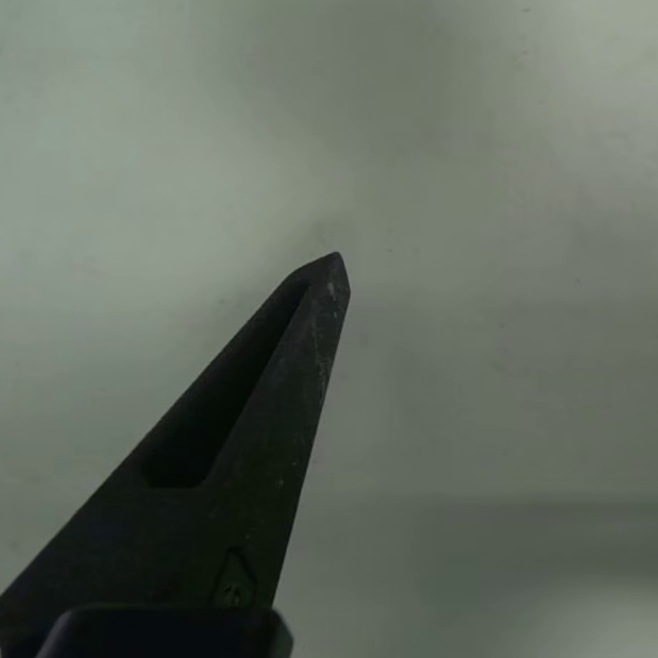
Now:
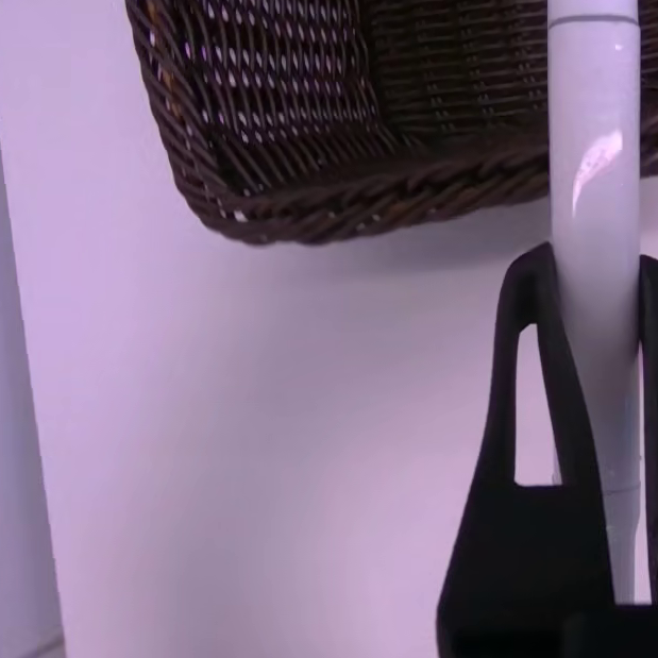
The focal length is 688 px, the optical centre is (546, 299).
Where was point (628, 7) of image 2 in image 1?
moved
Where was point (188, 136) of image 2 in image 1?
out of view
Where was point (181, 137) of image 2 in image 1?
out of view
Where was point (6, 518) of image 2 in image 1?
out of view
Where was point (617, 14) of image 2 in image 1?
moved
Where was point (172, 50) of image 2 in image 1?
out of view
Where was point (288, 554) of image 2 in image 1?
out of view
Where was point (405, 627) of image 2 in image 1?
out of view
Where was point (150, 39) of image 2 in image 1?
out of view
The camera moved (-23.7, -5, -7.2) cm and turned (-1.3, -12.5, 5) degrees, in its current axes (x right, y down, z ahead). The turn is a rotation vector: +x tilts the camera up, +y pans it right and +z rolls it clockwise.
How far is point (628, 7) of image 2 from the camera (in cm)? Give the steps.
Match in image 1: it moved, so can't triangulate
Depth by eye ≈ 12.2 cm
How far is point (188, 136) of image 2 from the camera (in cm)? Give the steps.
Match in image 1: out of view, so can't triangulate
Depth by eye ≈ 22.8 cm
